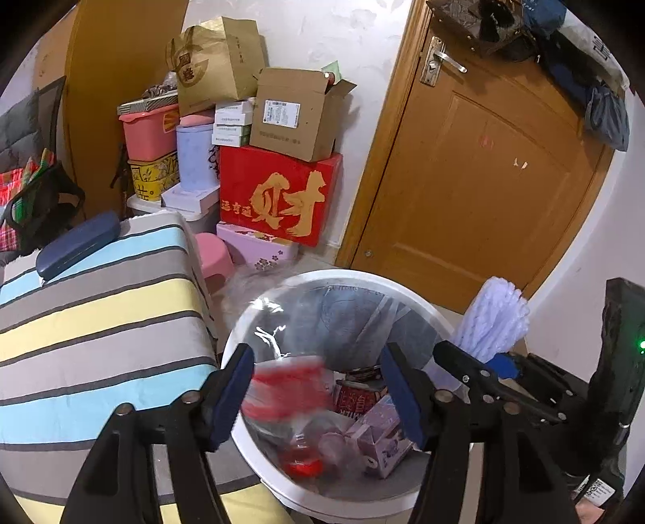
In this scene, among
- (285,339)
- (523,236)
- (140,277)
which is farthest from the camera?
(523,236)

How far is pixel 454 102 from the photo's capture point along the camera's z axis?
1.637 ft

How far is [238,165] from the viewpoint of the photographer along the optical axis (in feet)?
2.30

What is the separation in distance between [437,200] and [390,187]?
16.5 centimetres

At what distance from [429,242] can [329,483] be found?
84.9 centimetres

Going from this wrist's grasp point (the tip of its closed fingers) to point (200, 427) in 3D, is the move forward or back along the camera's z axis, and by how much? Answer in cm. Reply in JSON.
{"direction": "back", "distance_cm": 6.7}

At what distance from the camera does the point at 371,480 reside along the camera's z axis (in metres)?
0.15

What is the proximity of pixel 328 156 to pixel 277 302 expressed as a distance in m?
0.61

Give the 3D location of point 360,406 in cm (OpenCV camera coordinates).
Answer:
(3.8, 11.4, 20.6)

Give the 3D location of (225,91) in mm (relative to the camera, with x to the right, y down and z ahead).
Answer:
(-264, -537, 502)

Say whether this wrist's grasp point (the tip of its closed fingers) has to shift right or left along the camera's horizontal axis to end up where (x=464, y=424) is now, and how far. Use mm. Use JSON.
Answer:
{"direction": "right", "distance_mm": 45}

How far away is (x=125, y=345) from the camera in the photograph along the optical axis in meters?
0.16

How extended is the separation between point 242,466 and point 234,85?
0.78 metres

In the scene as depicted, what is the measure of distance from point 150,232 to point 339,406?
304mm

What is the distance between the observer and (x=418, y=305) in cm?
25.9

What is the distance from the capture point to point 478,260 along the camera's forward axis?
2.649ft

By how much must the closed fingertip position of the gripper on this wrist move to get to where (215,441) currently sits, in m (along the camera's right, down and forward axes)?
(-0.033, 0.017, -0.068)

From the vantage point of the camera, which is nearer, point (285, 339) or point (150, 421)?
point (150, 421)

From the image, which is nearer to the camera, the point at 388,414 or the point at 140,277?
the point at 388,414

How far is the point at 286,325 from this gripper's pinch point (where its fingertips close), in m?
0.14

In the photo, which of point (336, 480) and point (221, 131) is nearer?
point (336, 480)

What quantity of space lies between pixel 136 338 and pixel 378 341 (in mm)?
271

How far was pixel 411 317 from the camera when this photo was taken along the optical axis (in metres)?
0.27

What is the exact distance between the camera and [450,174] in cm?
65.3

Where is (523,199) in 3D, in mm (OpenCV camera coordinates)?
(699, -284, 597)

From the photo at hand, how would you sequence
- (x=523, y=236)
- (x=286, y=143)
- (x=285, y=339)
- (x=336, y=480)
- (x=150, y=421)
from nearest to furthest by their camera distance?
(x=150, y=421), (x=336, y=480), (x=285, y=339), (x=286, y=143), (x=523, y=236)

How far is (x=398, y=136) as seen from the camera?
2.079 feet
